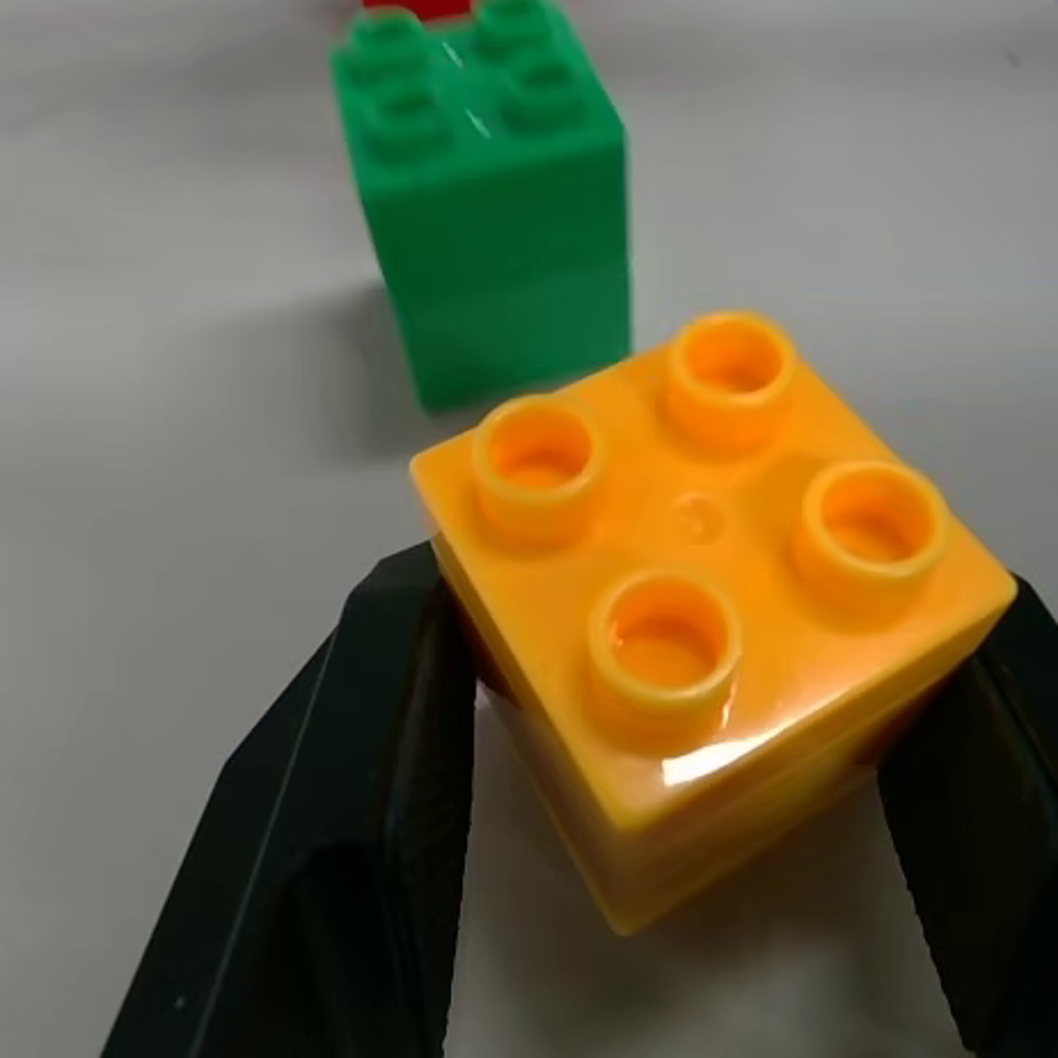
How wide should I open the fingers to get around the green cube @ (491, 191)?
29 mm

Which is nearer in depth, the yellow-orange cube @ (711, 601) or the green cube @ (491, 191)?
The yellow-orange cube

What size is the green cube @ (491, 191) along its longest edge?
45 mm

